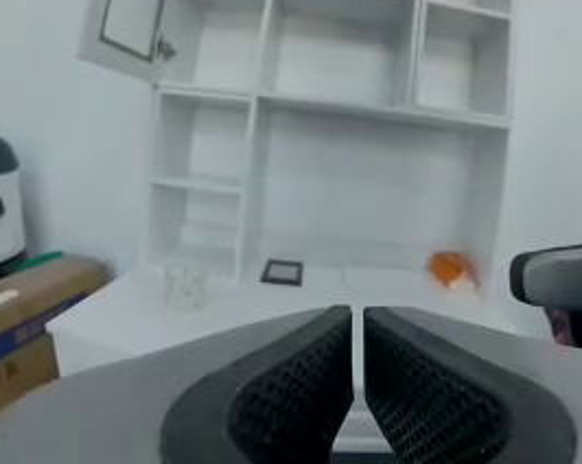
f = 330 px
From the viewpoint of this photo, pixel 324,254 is 112.4 centimeters away.
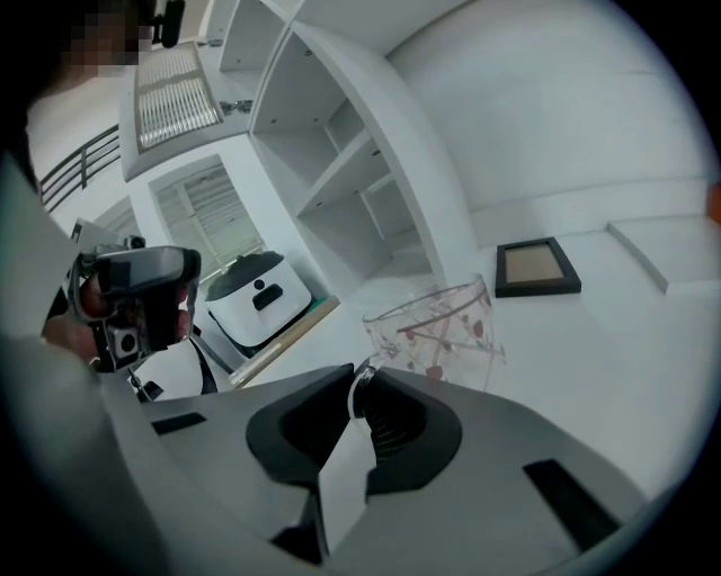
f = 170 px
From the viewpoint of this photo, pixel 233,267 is 74.7 centimeters away.
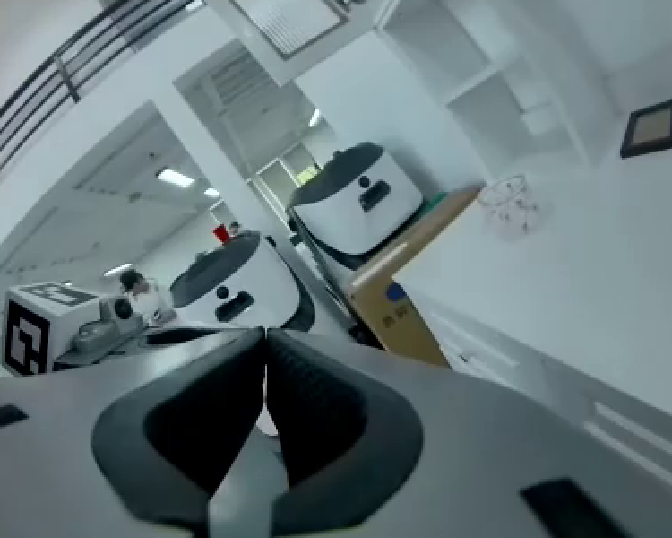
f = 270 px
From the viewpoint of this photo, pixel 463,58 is 57.8 centimeters away.
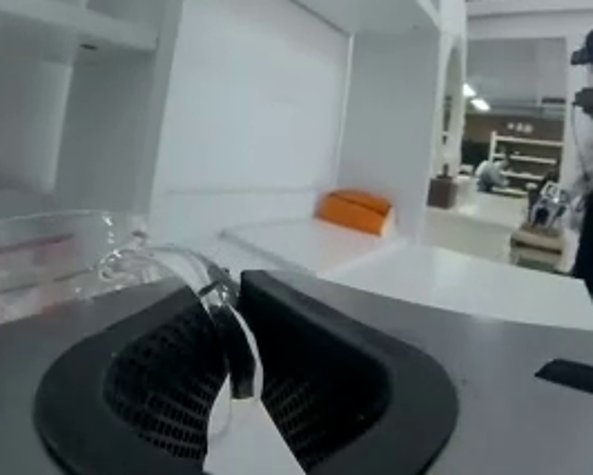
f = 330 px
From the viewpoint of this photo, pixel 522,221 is 131.8 centimeters away.
